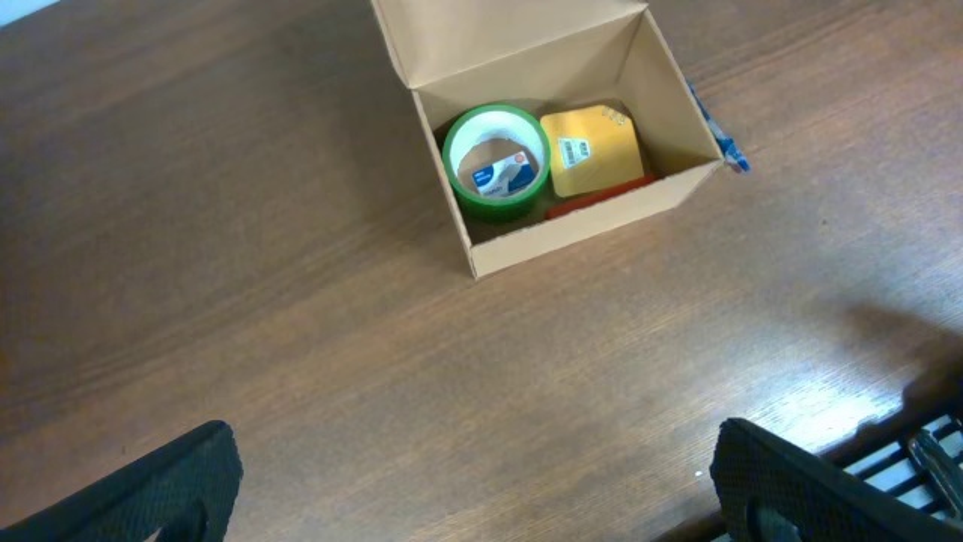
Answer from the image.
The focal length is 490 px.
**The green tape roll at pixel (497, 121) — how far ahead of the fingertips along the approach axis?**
approx. 0.367 meters

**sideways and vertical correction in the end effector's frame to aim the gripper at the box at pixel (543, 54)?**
0.047 meters right, then 0.057 meters up

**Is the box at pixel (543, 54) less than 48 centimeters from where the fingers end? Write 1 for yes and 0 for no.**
1

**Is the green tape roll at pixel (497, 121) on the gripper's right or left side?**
right

